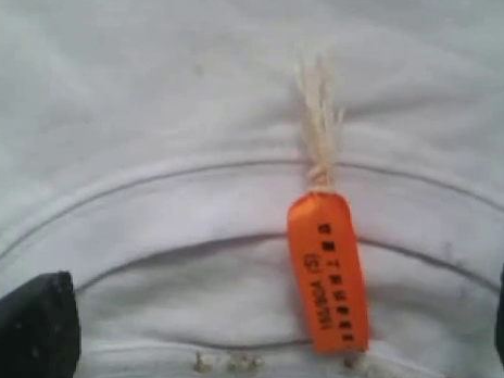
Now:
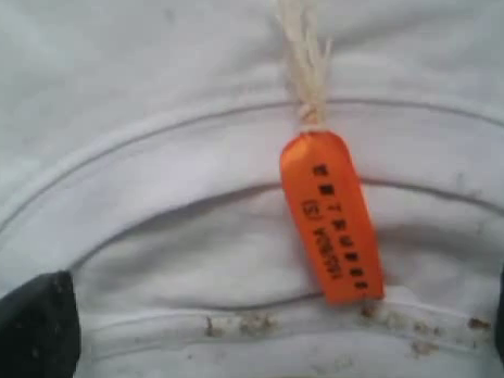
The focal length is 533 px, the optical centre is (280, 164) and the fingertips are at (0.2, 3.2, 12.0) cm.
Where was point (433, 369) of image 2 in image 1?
out of view
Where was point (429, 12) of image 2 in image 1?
[436, 96]
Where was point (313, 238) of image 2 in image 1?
[310, 289]
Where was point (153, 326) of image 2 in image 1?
[144, 356]
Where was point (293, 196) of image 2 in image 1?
[296, 249]
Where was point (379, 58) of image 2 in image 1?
[386, 131]
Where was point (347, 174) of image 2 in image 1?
[347, 233]
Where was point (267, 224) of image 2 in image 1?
[264, 271]
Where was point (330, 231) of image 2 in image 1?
[326, 285]
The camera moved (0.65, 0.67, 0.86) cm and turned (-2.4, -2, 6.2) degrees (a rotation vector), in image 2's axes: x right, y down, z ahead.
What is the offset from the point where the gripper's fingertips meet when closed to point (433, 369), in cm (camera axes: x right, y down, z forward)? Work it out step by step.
In image 1: out of view, so can't triangulate
Estimated depth ≈ 13.9 cm
Right of the camera = (x - centre x) * depth / focal length = (433 - 280) * 13.9 / 533 = 4.0 cm
Down from the camera = (y - centre y) * depth / focal length = (369 - 164) * 13.9 / 533 = 5.3 cm
From the fingertips = (right, down, depth) - fingertips = (4.0, 5.3, 13.9) - (0.2, 3.2, 12.0) = (3.8, 2.1, 1.9) cm
Between the fingers? no
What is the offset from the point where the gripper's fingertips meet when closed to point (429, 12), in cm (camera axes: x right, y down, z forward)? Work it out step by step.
In image 1: (436, 96)
Lens distortion: small
With the camera's turn undone = (436, 96) rotated by (2.4, 2, -6.2) degrees = (448, 55)
Shift in y = 55 - 12 = 43 px
Pixels from centre = 55 - 164 = -109 px
Depth = (focal length * move down - pixels from centre * move ahead) / shift = (533 * 0.67 - (-109) * 0.86) / 43 = (357.11 - (-93.74)) / 43 = 450.85 / 43 = 10.5 cm
Right of the camera = (x - centre x) * depth / focal length = (429 - 280) * 10.5 / 533 = 2.9 cm
Down from the camera = (y - centre y) * depth / focal length = (12 - 164) * 10.5 / 533 = -3.0 cm
From the fingertips = (right, down, depth) - fingertips = (2.9, -3.0, 10.5) - (0.2, 3.2, 12.0) = (2.7, -6.2, -1.5) cm
Between the fingers? no
